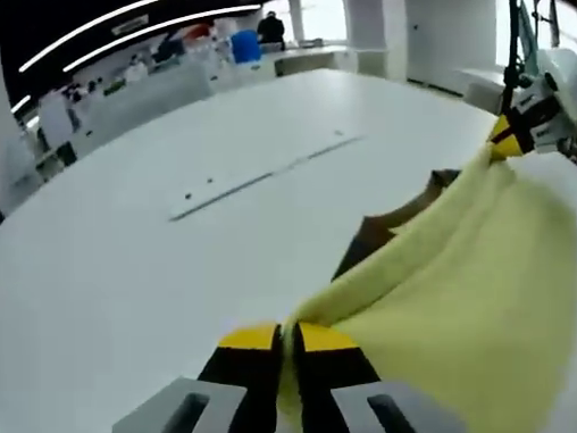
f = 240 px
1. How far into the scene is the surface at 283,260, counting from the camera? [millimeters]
Close to 184 mm.
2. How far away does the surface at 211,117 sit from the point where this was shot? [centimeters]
Close to 51.4 cm.
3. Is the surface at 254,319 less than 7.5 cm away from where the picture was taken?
no
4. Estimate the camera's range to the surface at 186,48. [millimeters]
4346 mm from the camera.
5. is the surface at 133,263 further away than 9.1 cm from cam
yes
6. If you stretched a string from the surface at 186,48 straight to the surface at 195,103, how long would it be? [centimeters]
557.8 cm or so.
